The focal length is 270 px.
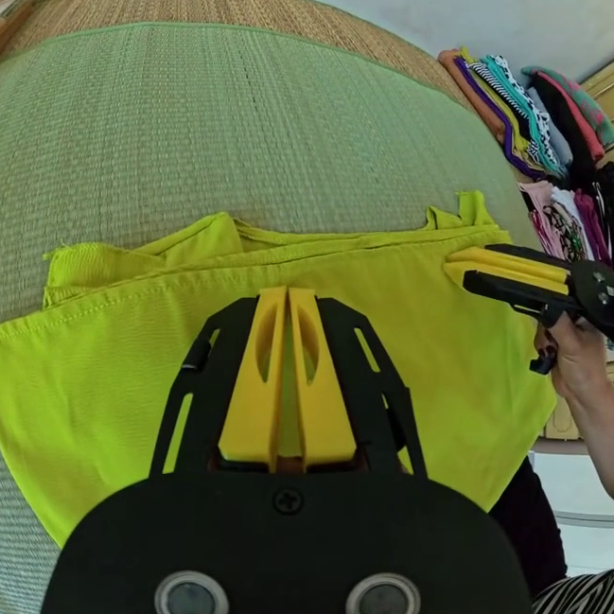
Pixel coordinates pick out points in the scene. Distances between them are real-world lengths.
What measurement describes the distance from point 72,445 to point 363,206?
1.059 ft

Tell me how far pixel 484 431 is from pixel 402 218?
0.276m

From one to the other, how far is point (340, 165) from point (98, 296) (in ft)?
0.852

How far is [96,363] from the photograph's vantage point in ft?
0.382

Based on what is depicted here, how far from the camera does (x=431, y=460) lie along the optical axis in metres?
0.226

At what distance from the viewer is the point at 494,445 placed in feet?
0.859

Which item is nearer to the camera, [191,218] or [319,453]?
[319,453]

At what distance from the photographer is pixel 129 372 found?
0.125 m

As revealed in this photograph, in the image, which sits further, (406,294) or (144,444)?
(406,294)

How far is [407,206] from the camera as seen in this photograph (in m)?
0.298

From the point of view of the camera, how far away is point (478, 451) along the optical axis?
0.250m

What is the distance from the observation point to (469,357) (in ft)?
0.908

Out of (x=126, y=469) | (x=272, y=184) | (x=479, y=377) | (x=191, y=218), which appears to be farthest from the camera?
(x=479, y=377)

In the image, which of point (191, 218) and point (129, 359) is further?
point (191, 218)

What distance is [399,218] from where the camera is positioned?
0.287 m

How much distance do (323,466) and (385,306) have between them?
19.9cm

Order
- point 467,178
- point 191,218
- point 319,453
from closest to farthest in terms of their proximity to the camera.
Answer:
point 319,453 → point 191,218 → point 467,178

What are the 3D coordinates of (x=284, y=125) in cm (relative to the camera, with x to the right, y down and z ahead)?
(-2.2, -19.6, 24.6)

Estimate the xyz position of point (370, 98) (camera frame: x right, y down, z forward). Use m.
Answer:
(0.106, -0.326, 0.336)

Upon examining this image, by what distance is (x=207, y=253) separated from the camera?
0.557ft

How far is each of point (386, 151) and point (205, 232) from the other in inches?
10.74

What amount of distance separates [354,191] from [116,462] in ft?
1.024

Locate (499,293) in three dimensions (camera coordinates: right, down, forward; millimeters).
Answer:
(195, -12, 229)
